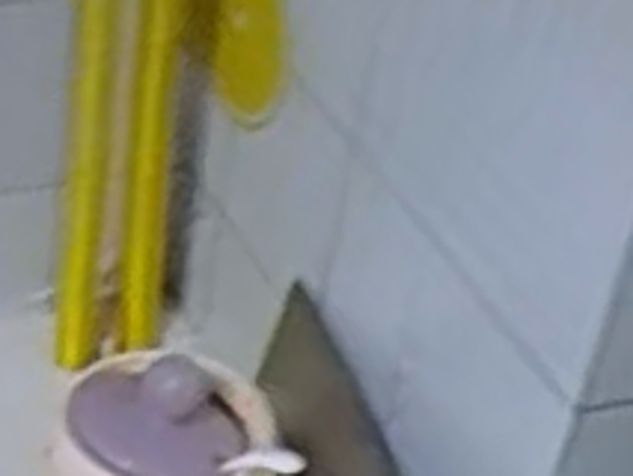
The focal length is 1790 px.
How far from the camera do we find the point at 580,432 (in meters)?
0.600

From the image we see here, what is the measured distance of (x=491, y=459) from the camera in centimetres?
64.6

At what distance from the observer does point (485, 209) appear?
2.113 feet

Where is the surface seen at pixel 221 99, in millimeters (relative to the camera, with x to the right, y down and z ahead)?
(-42, -60, 788)

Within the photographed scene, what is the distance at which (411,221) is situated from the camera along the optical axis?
2.249ft

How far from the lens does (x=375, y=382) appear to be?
707mm

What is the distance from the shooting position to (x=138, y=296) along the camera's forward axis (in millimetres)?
837

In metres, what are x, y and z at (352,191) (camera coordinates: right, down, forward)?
(0.014, -0.018, 0.715)

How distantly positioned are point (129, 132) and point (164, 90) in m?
0.024

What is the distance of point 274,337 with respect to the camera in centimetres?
78.5

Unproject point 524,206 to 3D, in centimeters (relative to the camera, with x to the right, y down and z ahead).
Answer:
(6.9, -1.0, 62.1)

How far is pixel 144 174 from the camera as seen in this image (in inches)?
31.41

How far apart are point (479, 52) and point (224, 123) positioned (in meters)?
0.188

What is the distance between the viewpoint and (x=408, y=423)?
2.280ft
